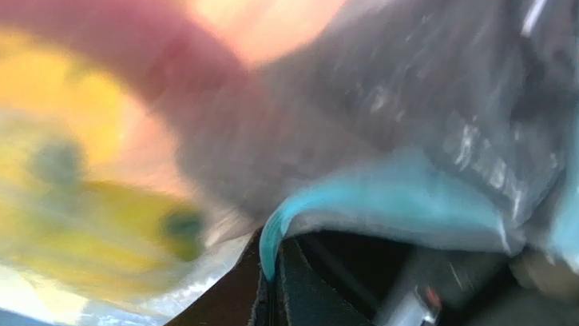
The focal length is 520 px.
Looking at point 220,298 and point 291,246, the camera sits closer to point 220,298.
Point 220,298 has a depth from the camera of 9.3 centimeters.
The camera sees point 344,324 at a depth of 8.3 centimeters.
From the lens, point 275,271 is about 11.1 centimeters away.
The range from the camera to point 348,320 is 8.5 centimeters.
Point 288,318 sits 8.3 centimeters from the camera.
